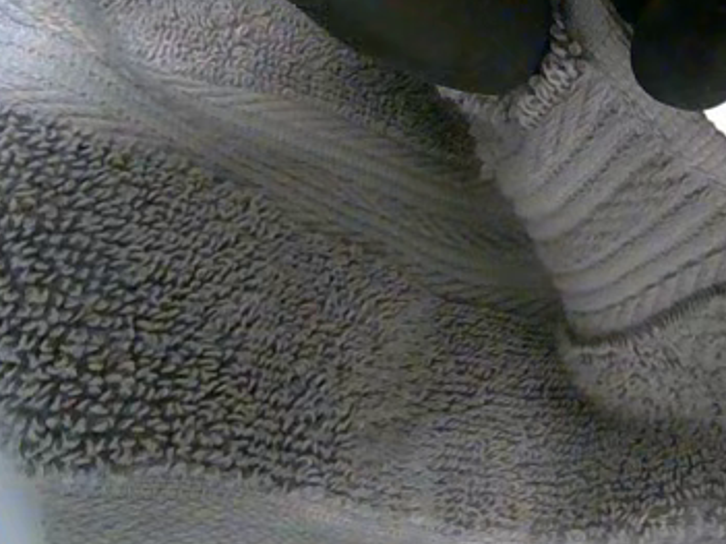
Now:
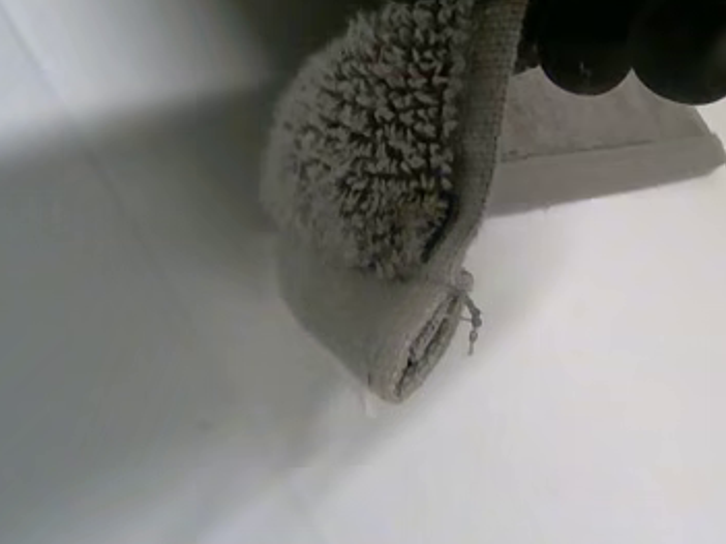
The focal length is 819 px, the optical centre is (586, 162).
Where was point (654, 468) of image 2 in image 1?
out of view
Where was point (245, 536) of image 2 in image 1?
out of view
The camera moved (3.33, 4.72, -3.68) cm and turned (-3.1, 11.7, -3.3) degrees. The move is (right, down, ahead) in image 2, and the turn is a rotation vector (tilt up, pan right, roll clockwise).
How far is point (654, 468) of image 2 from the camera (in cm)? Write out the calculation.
Match in image 1: out of view, so can't triangulate
Depth by eye ≈ 29.5 cm
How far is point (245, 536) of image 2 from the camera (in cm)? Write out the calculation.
Match in image 1: out of view, so can't triangulate
Depth by eye ≈ 17.6 cm
